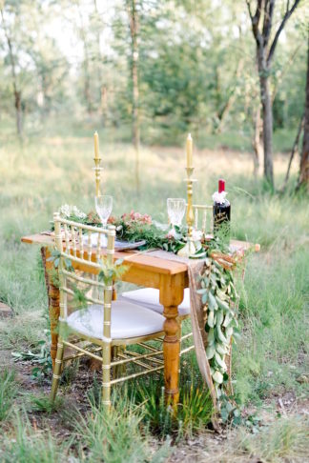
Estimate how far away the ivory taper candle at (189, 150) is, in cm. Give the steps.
Endpoints: (189, 132), (189, 168)
Actual span ~ 15.3 cm
Span in pixels = 168 - 132 = 36 px
Focal length ~ 580 px
Distance = focal length * actual span / span in pixels = 580 * 15.3 / 36 = 246.5 cm
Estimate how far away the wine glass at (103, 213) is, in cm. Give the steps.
Endpoints: (103, 195), (103, 227)
Actual span ~ 15.5 cm
Span in pixels = 227 - 195 = 32 px
Distance = focal length * actual span / span in pixels = 580 * 15.5 / 32 = 280.9 cm
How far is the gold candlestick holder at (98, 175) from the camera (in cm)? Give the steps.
Endpoints: (98, 158), (98, 196)
Actual span ~ 20.8 cm
Span in pixels = 196 - 158 = 38 px
Distance = focal length * actual span / span in pixels = 580 * 20.8 / 38 = 317.5 cm
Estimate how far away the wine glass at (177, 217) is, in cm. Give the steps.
Endpoints: (175, 198), (175, 232)
Actual span ~ 16.2 cm
Span in pixels = 232 - 198 = 34 px
Distance = focal length * actual span / span in pixels = 580 * 16.2 / 34 = 276.4 cm
